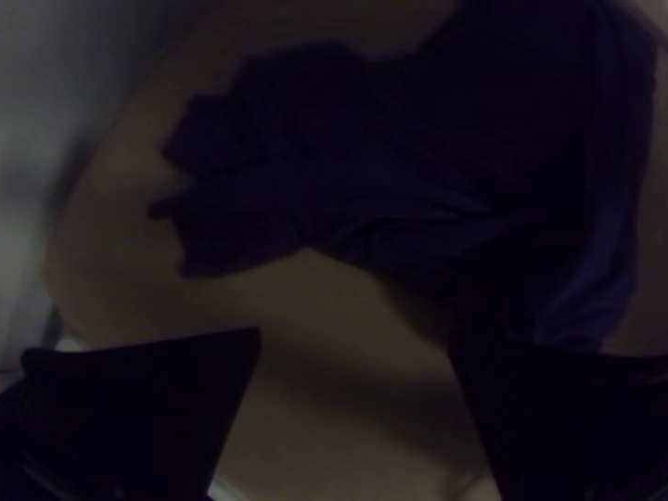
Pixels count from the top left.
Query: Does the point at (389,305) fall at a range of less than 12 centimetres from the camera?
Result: no
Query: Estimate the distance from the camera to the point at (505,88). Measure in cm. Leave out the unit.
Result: 23.7
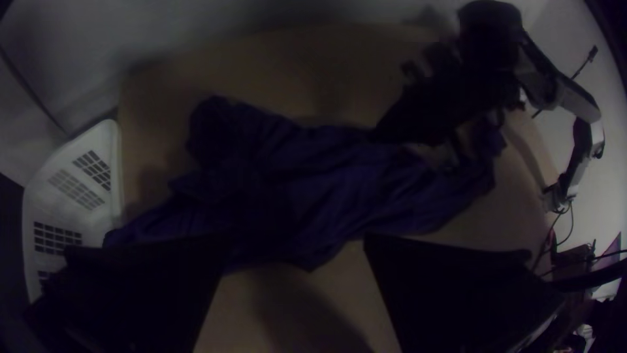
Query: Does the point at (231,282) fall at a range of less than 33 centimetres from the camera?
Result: yes
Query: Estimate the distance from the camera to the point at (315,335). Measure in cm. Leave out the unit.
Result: 23.3
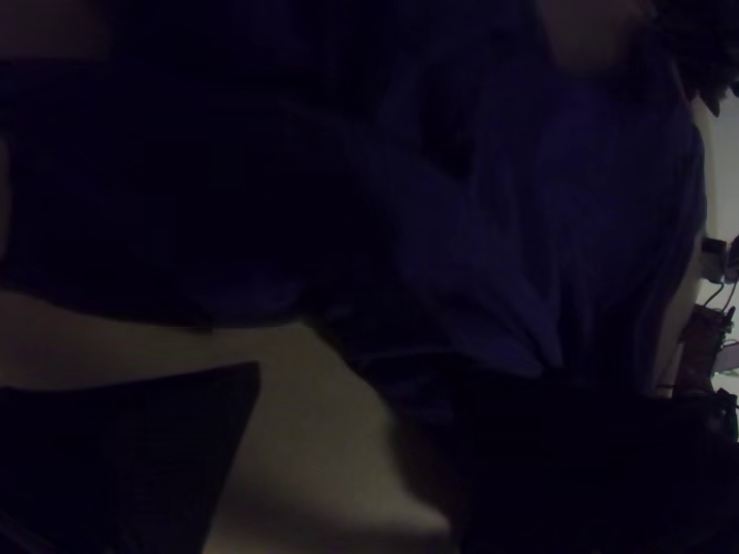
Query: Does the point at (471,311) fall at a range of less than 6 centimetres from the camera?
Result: no
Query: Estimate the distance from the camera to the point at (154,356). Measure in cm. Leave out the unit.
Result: 10.9
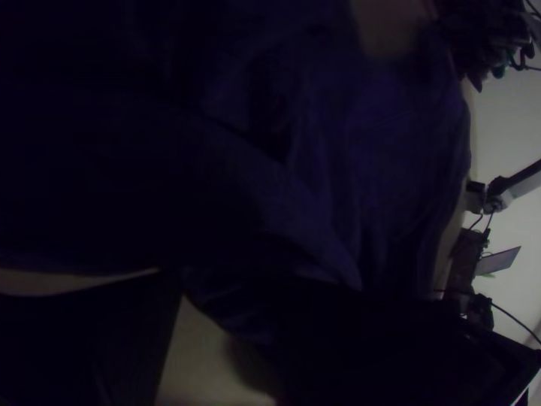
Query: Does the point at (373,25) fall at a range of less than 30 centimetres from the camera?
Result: yes
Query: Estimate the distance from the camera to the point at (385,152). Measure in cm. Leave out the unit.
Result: 17.3
